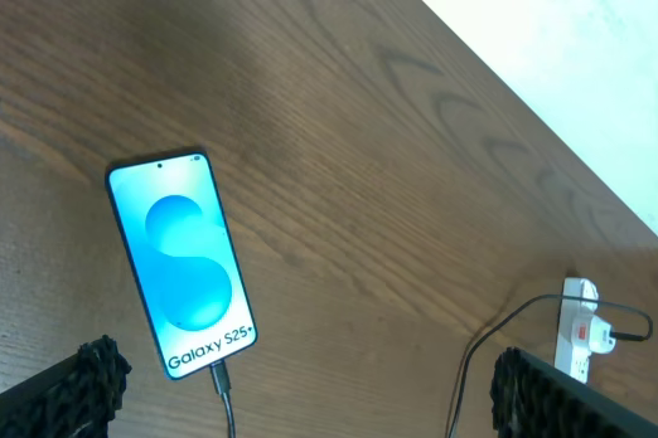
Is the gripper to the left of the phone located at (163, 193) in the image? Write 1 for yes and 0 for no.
0

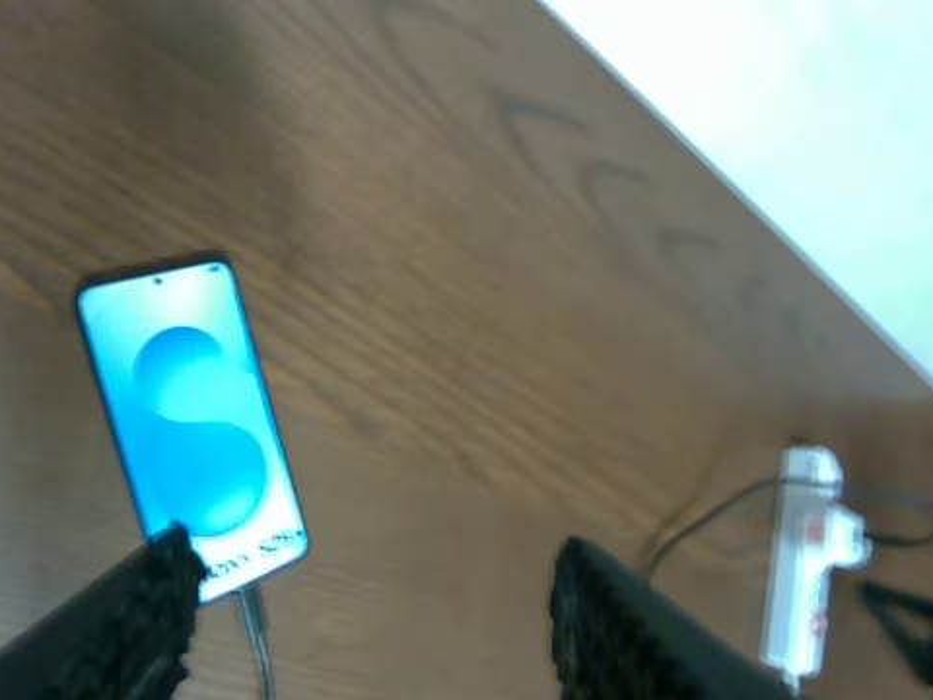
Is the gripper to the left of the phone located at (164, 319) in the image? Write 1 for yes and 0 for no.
0

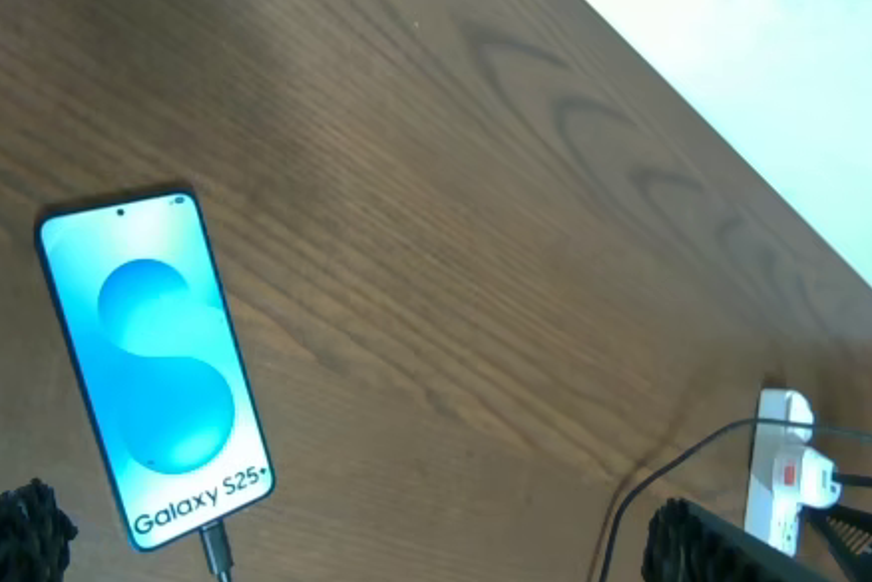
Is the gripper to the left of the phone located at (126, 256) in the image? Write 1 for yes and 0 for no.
0

